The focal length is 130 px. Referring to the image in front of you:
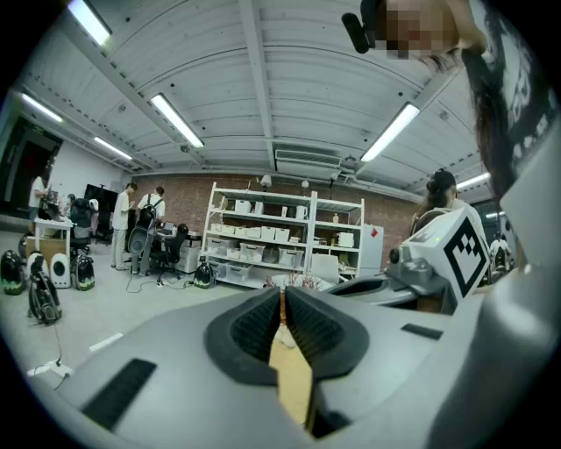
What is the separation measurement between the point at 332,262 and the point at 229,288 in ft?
6.188

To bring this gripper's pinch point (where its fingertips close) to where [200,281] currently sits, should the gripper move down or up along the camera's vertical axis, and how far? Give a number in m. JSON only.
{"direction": "down", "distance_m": 0.959}

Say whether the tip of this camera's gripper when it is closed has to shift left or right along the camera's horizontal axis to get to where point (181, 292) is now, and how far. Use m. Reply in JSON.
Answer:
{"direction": "left", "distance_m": 1.538}

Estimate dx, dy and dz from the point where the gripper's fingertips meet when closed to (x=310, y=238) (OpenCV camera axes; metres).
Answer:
(0.501, 0.235, 2.111)

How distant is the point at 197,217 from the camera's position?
9.707 feet

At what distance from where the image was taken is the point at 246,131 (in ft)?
6.795

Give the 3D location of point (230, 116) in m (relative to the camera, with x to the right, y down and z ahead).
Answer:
(-0.808, -1.713, 1.720)

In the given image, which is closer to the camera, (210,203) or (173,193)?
(210,203)

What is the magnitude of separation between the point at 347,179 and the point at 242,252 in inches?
106.13

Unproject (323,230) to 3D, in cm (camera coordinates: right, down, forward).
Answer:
(90.4, 17.4, 277.0)

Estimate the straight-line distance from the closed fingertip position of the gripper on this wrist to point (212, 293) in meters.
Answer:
2.357

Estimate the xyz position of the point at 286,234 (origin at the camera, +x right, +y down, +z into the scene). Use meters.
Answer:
(0.090, 0.217, 2.285)

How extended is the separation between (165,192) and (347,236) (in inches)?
188.18

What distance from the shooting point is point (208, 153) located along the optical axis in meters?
2.714

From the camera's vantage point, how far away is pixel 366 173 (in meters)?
2.775

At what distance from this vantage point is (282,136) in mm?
2146

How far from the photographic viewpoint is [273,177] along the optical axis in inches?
120.99

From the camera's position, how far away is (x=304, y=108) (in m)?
1.512

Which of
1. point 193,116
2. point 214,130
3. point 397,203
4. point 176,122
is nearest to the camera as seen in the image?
point 176,122

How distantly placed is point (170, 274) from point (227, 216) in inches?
65.35

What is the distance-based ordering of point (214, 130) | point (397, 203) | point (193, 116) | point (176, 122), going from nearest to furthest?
point (176, 122)
point (193, 116)
point (214, 130)
point (397, 203)

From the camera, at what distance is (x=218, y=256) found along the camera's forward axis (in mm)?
2183

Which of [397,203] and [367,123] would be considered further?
[397,203]

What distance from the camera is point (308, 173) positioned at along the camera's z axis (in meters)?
2.794

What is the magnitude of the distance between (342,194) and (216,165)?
11.016 ft

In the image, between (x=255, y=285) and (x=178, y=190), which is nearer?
(x=255, y=285)

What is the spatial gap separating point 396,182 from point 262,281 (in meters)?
4.109
